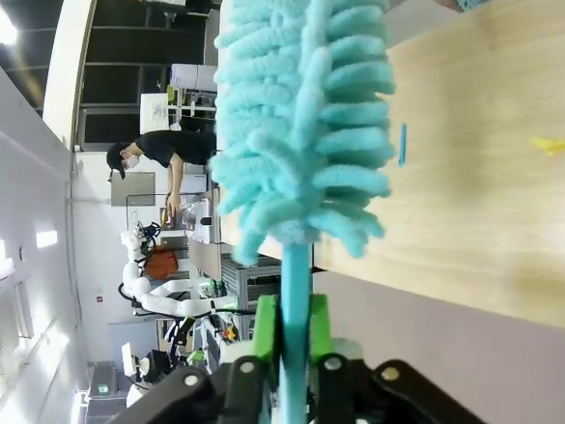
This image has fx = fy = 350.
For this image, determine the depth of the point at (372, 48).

about 11 cm

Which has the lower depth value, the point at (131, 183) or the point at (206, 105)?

the point at (206, 105)

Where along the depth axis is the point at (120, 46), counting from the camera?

about 515 cm

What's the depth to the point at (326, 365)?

about 10 cm

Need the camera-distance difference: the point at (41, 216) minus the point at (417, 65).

about 341 cm

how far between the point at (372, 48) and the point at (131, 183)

about 632 cm

